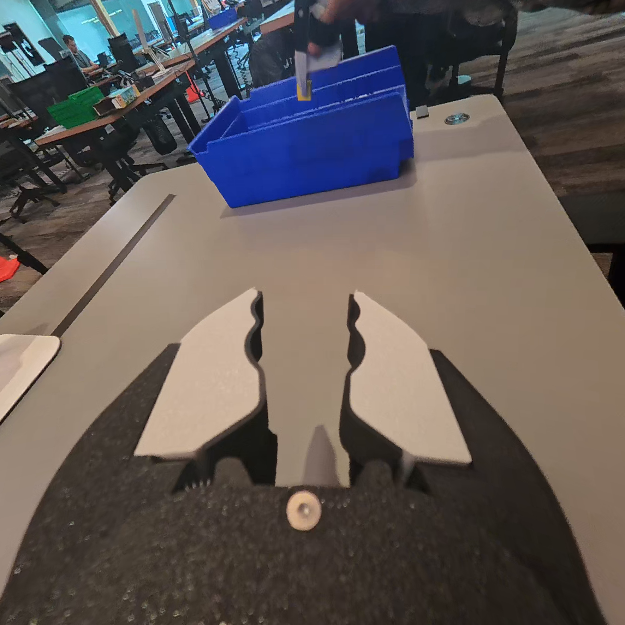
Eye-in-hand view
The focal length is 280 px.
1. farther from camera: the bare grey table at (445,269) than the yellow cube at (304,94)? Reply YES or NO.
NO
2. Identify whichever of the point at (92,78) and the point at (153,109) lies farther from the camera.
point at (92,78)
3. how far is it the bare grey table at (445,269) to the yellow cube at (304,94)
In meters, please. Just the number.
0.337
